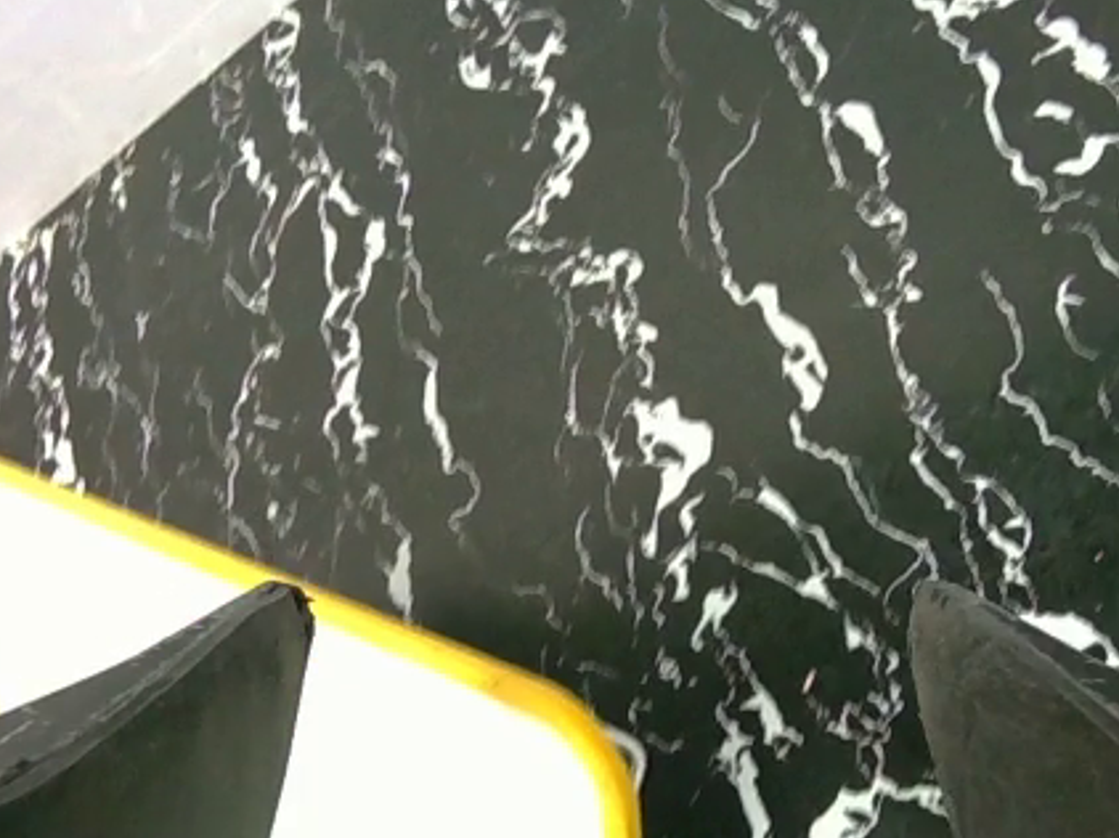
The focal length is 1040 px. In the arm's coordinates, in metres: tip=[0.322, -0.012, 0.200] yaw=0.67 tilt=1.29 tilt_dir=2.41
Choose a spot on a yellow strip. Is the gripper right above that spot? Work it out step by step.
Yellow strip: at (536, 698)
Spot straight below the gripper: (938, 746)
Error right in the image ≈ -0.035 m
Error up in the image ≈ -0.004 m
Image right, in the arm's axes = (cos(yaw), sin(yaw)) = (cos(0.67), sin(0.67)) = (0.784, 0.621)
Image up, in the arm's axes = (-sin(yaw), cos(yaw)) = (-0.621, 0.784)
Move = error right · image right + error up · image up = -0.035 · (0.784, 0.621) + (-0.004) · (-0.621, 0.784) = (-0.025, -0.025) m
New position = tip + move = (0.322, -0.012) + (-0.025, -0.025) = (0.297, -0.037) m
Length of the move = √((-0.025)² + (-0.025)²) = 0.035 m
Lined up (within 0.02 m)? 0.035 ≥ 0.02, so no
